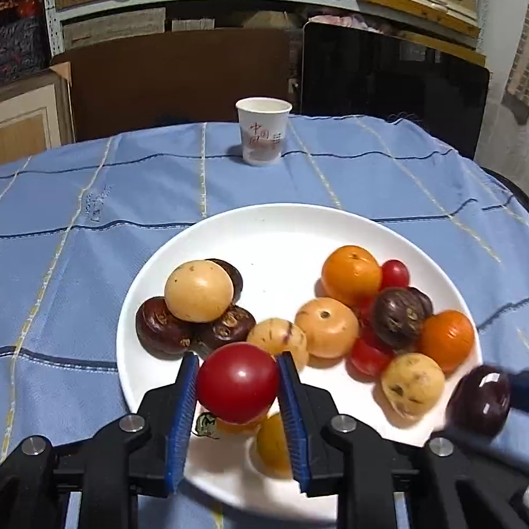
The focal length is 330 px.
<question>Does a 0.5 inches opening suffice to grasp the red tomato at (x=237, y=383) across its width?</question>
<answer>No</answer>
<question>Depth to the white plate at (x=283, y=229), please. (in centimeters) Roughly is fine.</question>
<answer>In camera coordinates, the white plate at (x=283, y=229) has a depth of 29 centimeters.</answer>
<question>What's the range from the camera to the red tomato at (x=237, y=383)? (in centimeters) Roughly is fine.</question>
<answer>Relative to the camera, the red tomato at (x=237, y=383) sits at a depth of 10 centimeters.</answer>
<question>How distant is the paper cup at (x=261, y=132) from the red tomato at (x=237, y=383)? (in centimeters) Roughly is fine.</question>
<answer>Measured in 3D, the distance from the red tomato at (x=237, y=383) to the paper cup at (x=261, y=132) is 36 centimeters.</answer>
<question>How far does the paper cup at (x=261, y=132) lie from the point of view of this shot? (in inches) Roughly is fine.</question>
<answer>Measured from the camera, the paper cup at (x=261, y=132) is 15 inches away.</answer>
